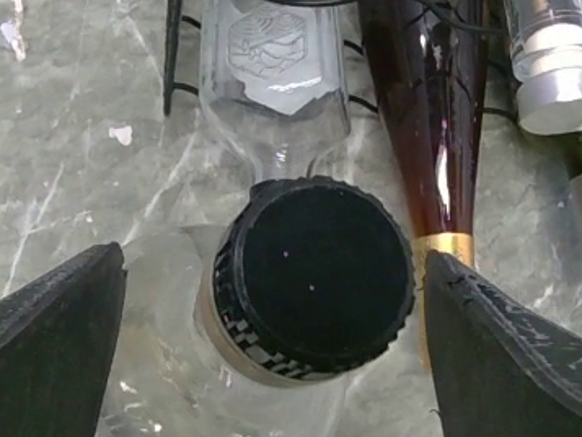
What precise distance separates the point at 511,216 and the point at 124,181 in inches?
8.69

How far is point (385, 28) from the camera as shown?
364 millimetres

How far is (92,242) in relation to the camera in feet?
1.14

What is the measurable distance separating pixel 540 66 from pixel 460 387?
17.4cm

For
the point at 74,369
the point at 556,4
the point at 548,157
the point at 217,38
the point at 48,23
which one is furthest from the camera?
the point at 548,157

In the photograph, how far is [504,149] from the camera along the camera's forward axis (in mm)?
426

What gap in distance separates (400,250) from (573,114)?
0.591ft

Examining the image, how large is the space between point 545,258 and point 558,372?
0.34 meters

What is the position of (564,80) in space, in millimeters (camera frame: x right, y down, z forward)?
(97, -49, 246)

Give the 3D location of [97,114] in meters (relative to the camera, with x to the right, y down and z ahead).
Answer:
(-0.101, -0.054, 0.366)

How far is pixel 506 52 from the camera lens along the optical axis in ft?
1.40

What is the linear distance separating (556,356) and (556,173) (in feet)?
1.21

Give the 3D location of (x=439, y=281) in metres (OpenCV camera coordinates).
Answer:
(0.027, 0.011, 0.129)

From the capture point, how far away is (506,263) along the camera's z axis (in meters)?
0.40

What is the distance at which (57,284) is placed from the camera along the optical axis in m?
0.12

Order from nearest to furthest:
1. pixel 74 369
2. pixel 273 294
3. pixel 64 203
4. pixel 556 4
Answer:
pixel 273 294
pixel 74 369
pixel 556 4
pixel 64 203

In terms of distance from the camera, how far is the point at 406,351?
14.56 inches

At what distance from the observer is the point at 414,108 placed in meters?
0.35

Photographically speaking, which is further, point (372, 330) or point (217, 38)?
point (217, 38)

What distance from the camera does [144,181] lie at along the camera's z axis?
0.36 meters

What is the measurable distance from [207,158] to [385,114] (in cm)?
9.6

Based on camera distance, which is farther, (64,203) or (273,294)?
(64,203)

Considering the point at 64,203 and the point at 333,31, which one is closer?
the point at 333,31
